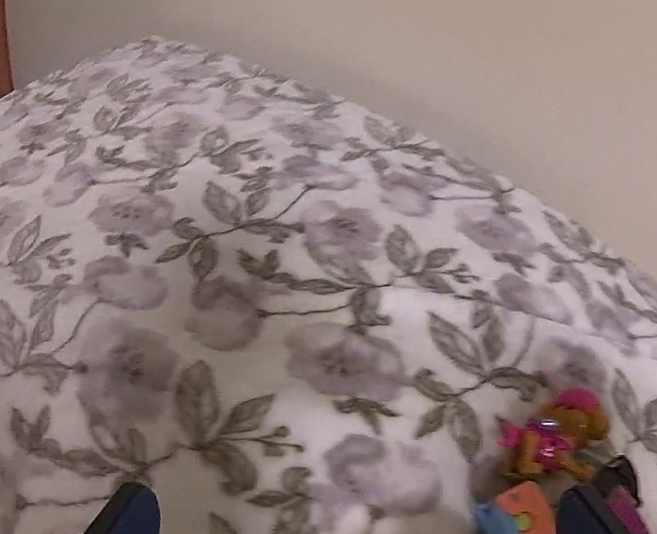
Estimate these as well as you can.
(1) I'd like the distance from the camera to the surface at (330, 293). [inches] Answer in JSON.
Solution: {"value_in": 12.6}
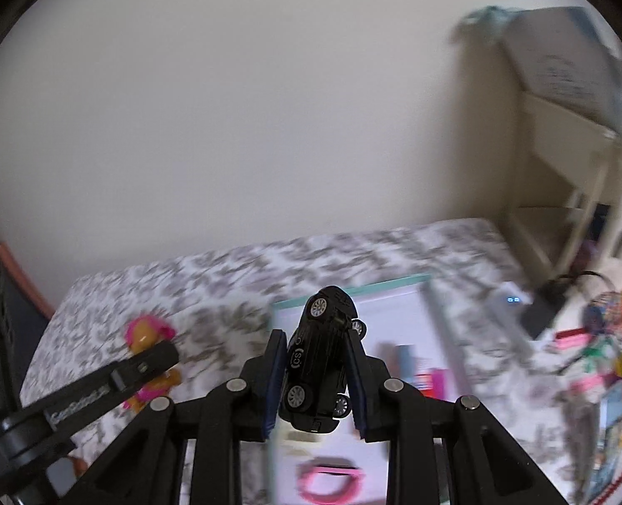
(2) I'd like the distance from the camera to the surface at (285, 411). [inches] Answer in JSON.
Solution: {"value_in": 4.0}
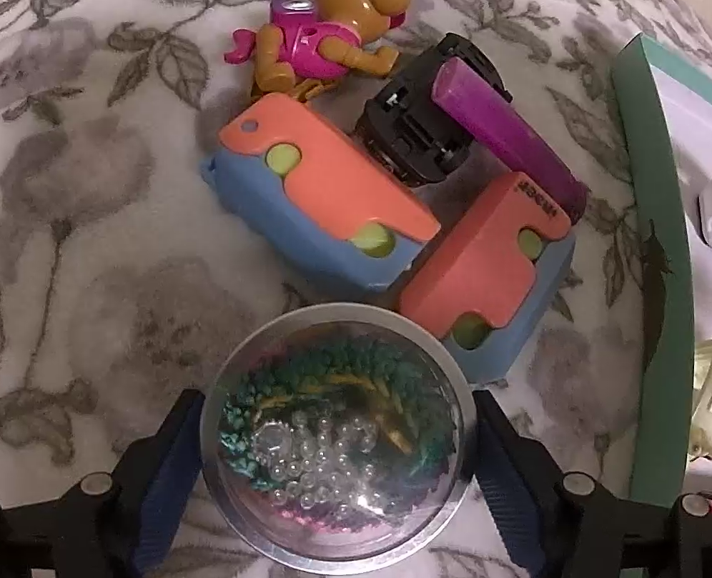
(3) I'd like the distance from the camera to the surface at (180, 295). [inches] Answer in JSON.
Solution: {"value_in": 5.1}
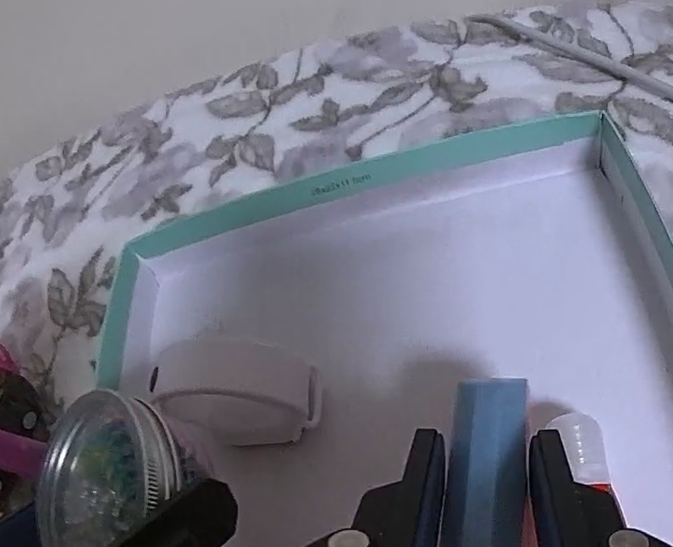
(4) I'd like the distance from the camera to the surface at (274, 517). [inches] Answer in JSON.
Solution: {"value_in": 6.9}
